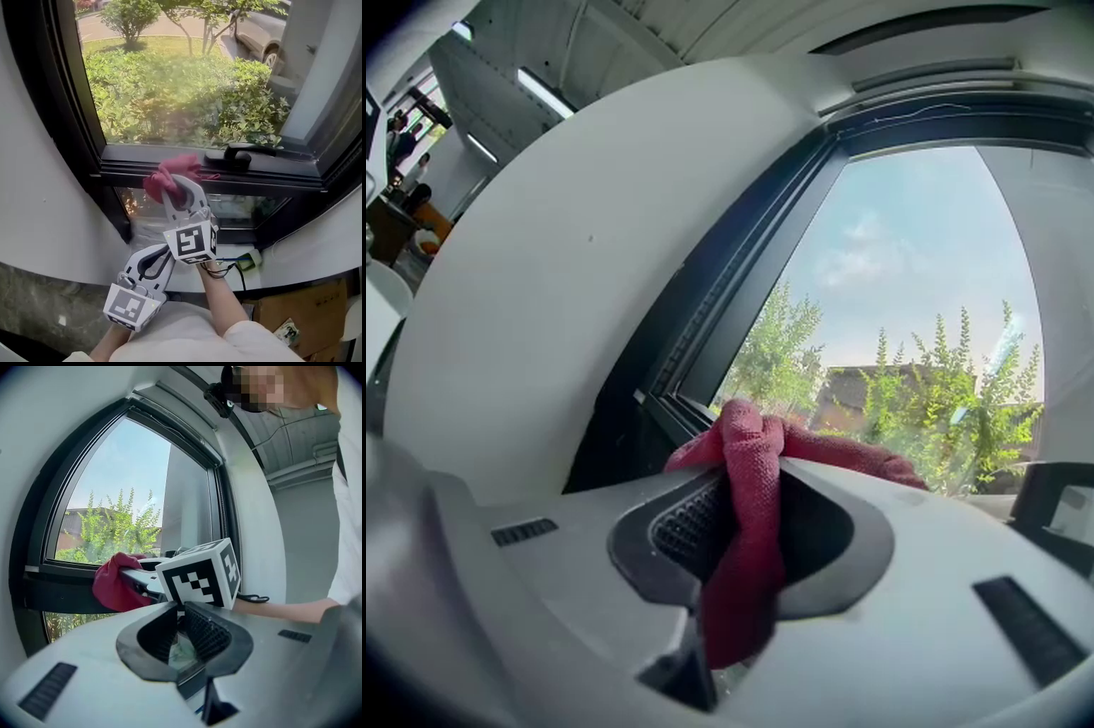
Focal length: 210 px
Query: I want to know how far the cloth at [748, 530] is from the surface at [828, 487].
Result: 4.0 cm
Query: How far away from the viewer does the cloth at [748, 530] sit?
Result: 8.0 cm
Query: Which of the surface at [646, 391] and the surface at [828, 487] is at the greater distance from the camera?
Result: the surface at [646, 391]
